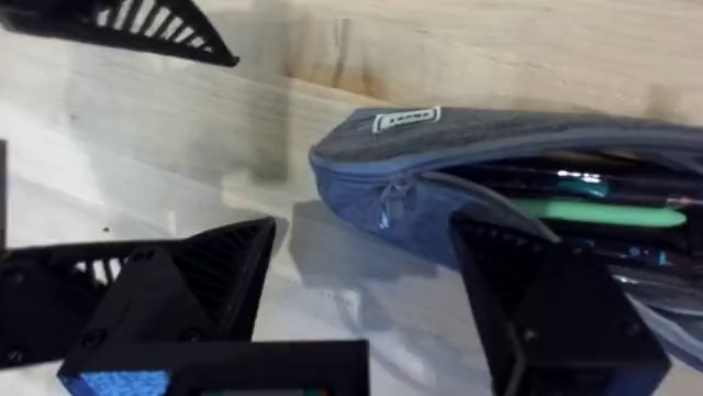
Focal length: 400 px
Tell me how far into the scene the spot at column 370, row 256 sits, measured from the camera.
Answer:
10.8 in
Do you think the spot at column 428, row 318 or the spot at column 643, row 175 is closer to the camera?
Answer:
the spot at column 643, row 175
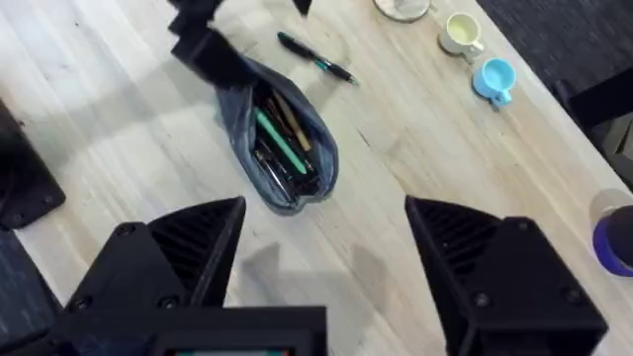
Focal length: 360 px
Tell me how far into the scene the spot at column 357, row 256 sits, measured from the camera.
Answer:
20.0 in
Do you think the spot at column 570, row 224 or the spot at column 598, row 102 is closer to the camera?
Answer:
the spot at column 570, row 224
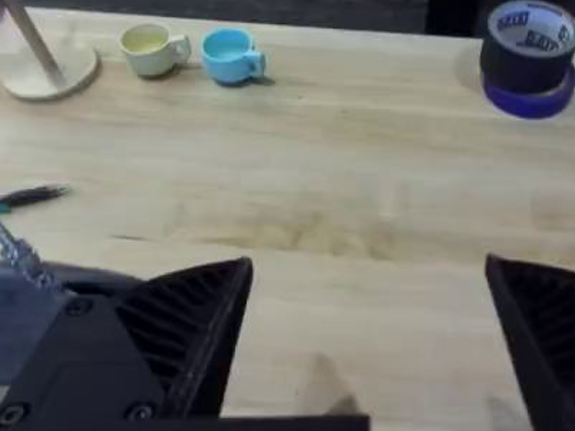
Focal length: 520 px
Tell me how far into the scene the spot at column 122, row 2 sits, measured from the camera.
Answer:
88.2 in
